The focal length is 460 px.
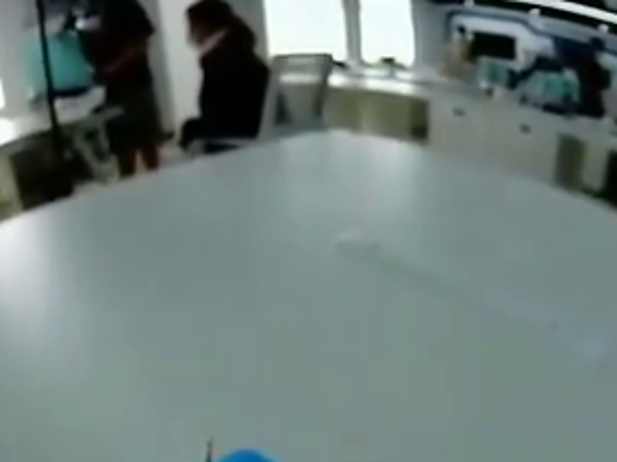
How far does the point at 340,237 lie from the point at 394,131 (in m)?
2.906

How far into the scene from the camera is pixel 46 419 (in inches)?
9.38

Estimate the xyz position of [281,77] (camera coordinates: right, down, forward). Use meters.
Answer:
(-0.072, -0.562, 1.608)

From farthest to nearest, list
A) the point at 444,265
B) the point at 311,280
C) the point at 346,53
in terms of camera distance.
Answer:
1. the point at 346,53
2. the point at 444,265
3. the point at 311,280

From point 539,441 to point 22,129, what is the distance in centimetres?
239.6

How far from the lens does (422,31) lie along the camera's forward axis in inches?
229.28

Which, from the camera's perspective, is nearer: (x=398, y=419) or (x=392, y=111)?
(x=398, y=419)

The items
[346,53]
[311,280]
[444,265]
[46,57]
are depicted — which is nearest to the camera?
[311,280]

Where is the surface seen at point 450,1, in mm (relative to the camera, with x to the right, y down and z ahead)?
(2087, -3256, 5614)

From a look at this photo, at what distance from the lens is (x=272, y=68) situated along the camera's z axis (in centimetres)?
155.5

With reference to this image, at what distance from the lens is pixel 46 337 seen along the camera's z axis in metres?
0.323

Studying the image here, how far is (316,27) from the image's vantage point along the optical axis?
500.4cm

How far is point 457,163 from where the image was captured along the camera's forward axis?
2.989 feet

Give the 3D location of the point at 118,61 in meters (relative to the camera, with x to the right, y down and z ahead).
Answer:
(-0.888, -0.915, 2.107)

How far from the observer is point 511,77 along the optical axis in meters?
4.408

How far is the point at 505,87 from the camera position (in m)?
4.421

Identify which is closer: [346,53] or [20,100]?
[20,100]

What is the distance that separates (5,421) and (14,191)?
2.709 m

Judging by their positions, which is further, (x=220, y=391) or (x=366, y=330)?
(x=366, y=330)

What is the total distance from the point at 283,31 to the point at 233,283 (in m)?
4.827

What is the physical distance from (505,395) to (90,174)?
229.9 cm

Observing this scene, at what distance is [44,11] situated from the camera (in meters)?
1.506

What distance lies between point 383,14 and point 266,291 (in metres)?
6.088
